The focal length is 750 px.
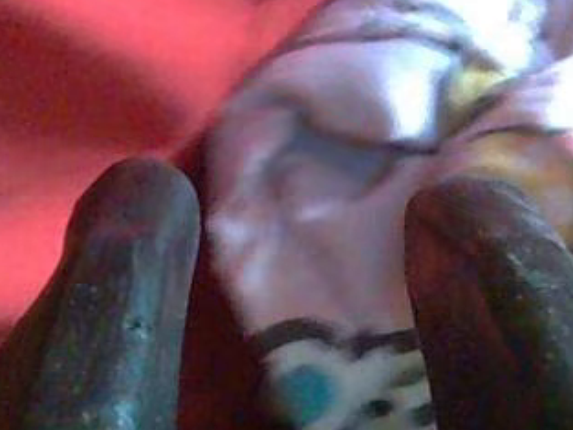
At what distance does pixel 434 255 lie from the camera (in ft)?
0.307

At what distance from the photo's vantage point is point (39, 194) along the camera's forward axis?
195mm

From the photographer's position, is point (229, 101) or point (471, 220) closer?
point (471, 220)

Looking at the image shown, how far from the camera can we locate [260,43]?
0.273 metres

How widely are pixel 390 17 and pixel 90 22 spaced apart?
191mm

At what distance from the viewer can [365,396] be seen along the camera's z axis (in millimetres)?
296

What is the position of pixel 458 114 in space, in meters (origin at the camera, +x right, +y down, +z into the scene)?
(0.070, -0.042, 0.304)

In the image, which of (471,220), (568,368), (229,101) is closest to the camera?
(568,368)

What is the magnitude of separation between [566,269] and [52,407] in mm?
51

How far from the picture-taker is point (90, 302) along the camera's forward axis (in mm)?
66

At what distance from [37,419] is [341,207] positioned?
251 millimetres

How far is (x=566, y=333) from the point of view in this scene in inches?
2.62

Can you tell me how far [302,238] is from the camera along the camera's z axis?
0.304m

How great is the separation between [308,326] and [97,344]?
23.5 cm

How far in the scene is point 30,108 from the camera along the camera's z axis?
15.7cm

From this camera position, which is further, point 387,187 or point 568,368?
point 387,187

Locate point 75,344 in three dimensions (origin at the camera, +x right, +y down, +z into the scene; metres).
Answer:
(-0.018, 0.011, 0.062)

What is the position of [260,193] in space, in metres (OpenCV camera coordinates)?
(-0.012, -0.009, 0.306)

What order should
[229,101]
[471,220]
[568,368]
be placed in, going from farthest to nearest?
[229,101], [471,220], [568,368]

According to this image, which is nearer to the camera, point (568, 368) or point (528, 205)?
point (568, 368)

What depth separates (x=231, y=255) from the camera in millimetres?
301

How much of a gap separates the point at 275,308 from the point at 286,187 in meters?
0.051

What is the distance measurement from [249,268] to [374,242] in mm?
51
